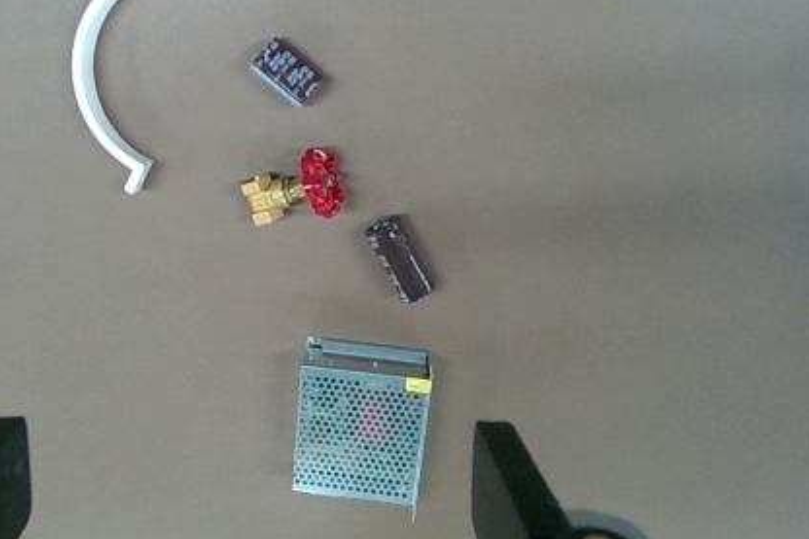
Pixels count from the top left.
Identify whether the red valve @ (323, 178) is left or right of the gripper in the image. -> right
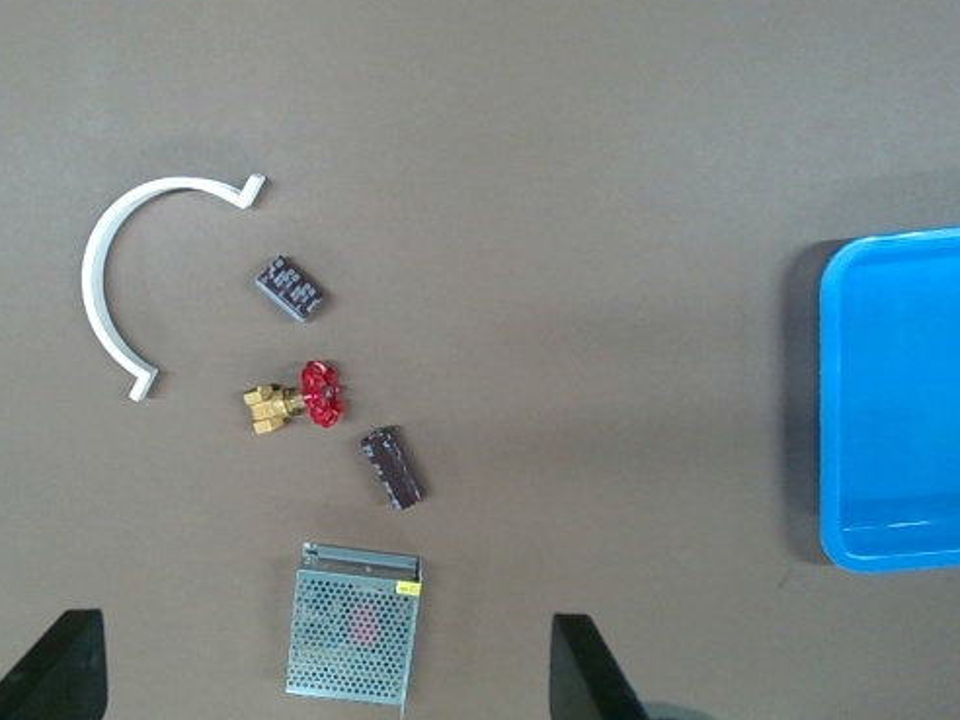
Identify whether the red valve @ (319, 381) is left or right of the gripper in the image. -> left
